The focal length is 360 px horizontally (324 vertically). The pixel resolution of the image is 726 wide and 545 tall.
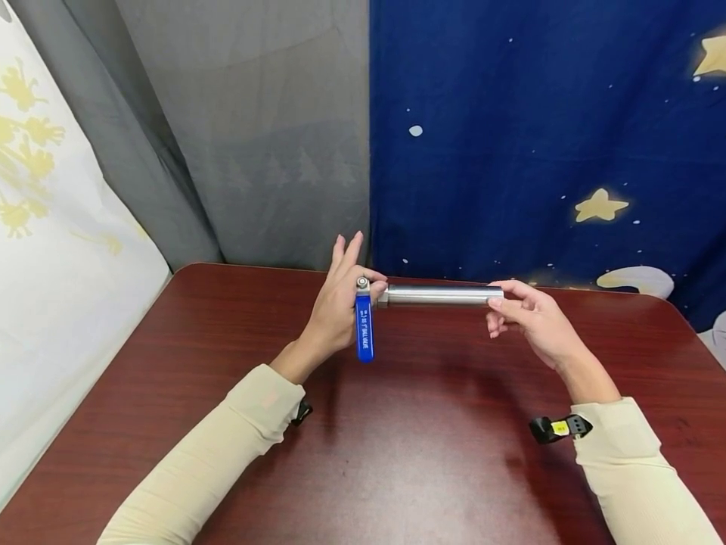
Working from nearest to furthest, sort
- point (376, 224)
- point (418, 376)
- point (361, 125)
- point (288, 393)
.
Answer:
1. point (288, 393)
2. point (361, 125)
3. point (418, 376)
4. point (376, 224)

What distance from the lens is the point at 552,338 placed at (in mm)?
394

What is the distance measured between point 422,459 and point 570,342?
9.92 inches

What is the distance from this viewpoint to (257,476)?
1.454 feet

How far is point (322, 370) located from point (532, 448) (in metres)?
0.32

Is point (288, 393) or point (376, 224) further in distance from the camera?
point (376, 224)

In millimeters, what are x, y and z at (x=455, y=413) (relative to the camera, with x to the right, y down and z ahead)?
(135, 228, 517)

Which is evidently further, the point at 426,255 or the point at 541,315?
the point at 426,255

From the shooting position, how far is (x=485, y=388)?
0.54m

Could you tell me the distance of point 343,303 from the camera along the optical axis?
0.40 meters

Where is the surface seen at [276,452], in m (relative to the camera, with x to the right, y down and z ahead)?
(-0.112, 0.258, 0.466)

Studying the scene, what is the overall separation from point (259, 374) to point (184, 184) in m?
0.47

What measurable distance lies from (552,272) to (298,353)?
0.55 m

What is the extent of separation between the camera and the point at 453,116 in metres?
0.48

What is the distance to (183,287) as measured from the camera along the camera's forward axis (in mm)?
692

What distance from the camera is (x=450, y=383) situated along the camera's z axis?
21.58 inches

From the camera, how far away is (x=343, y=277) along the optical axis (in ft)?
1.37

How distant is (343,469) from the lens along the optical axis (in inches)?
17.91

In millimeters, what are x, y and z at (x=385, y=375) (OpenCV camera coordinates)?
(35, 178, 556)

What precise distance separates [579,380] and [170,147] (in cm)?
75.4

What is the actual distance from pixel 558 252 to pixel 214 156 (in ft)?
2.08

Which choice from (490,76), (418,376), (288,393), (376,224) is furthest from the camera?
(376,224)

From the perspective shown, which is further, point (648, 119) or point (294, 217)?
point (294, 217)
